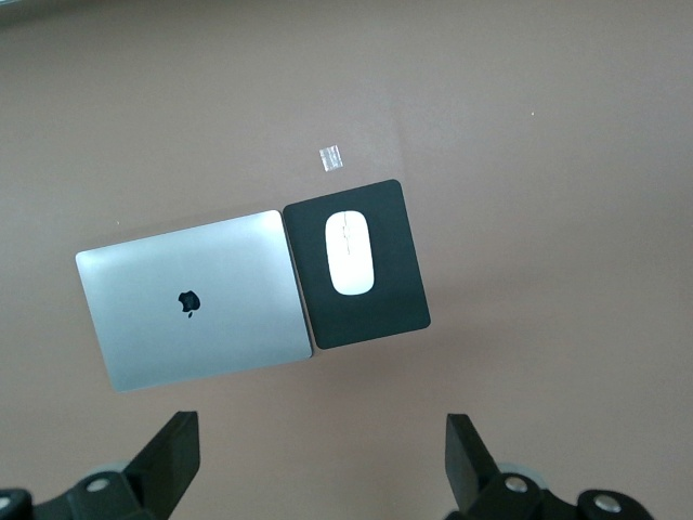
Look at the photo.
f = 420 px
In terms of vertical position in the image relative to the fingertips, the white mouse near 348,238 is further up.
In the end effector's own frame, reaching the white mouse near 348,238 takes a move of 7 millimetres to the right, 61 millimetres up and 410 millimetres forward.
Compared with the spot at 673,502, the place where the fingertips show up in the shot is higher.
